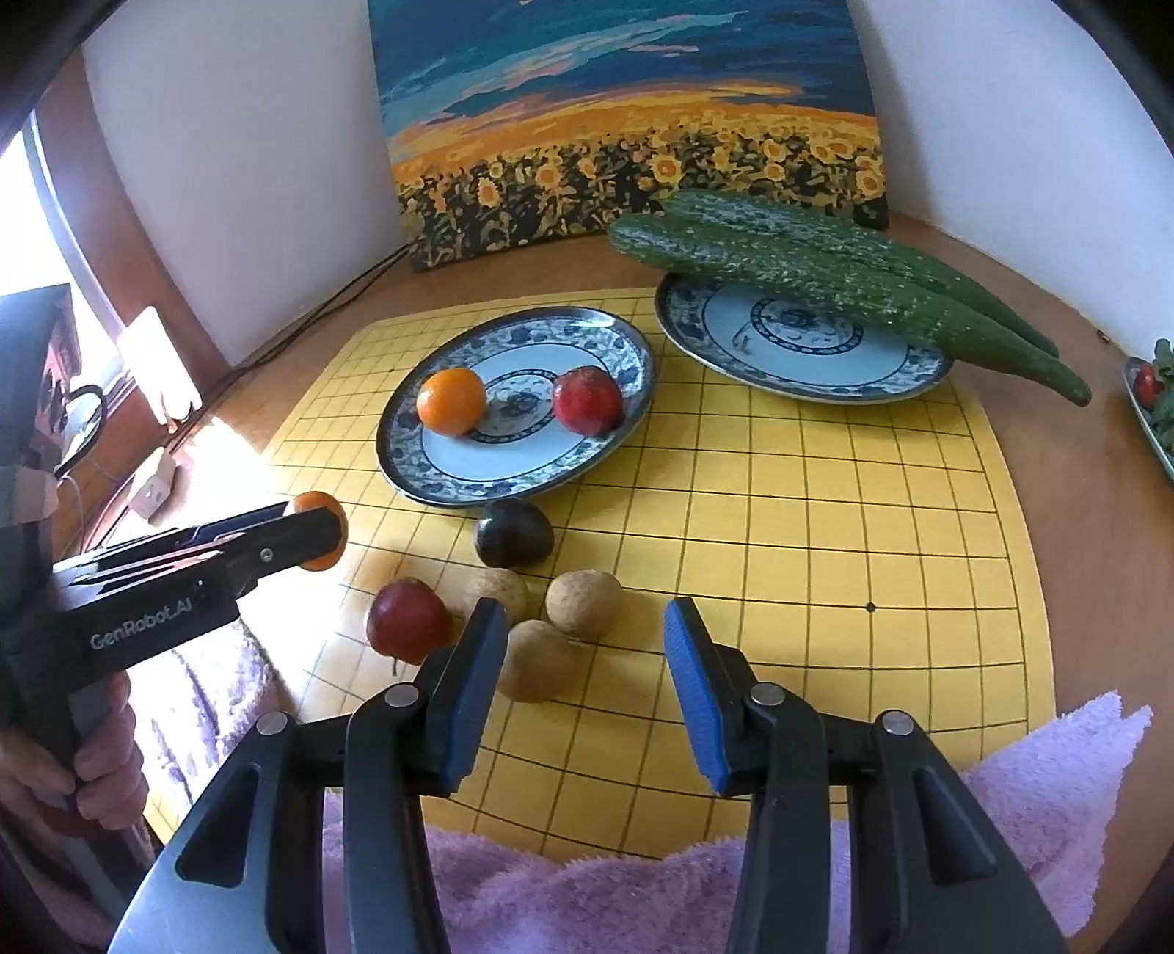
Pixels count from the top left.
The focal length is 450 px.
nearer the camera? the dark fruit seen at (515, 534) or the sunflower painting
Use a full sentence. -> From the camera's viewpoint, the closer of the dark fruit seen at (515, 534) and the sunflower painting is the dark fruit.
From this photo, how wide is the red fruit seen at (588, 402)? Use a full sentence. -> Measured across, the red fruit seen at (588, 402) comes to 2.9 cm.
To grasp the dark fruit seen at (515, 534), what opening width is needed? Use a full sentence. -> To fit around the dark fruit seen at (515, 534), the fingers should spread 2.8 cm.
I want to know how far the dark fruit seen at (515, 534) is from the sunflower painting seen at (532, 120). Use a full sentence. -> The dark fruit seen at (515, 534) and the sunflower painting seen at (532, 120) sit about 39.6 cm from each other.
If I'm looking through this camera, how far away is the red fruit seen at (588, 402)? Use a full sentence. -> The camera is separated from the red fruit seen at (588, 402) by 18.1 cm.
